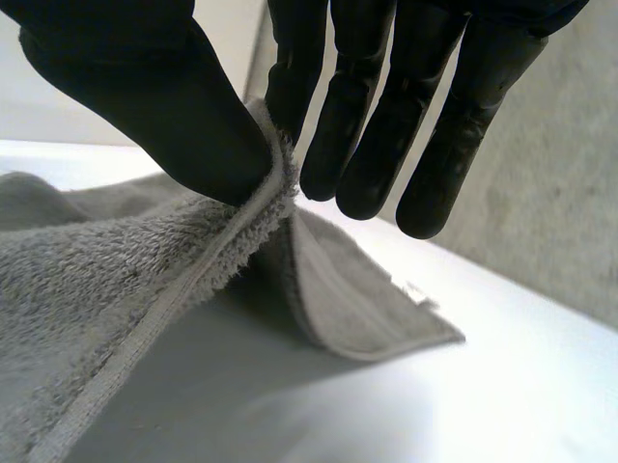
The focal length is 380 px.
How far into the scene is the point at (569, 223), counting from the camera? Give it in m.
0.549 m
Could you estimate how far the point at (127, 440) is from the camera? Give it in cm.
18.9 cm
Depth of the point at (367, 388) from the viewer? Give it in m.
0.269 m
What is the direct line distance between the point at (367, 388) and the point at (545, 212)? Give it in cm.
45.5 cm
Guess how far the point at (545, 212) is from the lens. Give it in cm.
56.6 cm
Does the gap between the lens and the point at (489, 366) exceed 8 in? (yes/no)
yes
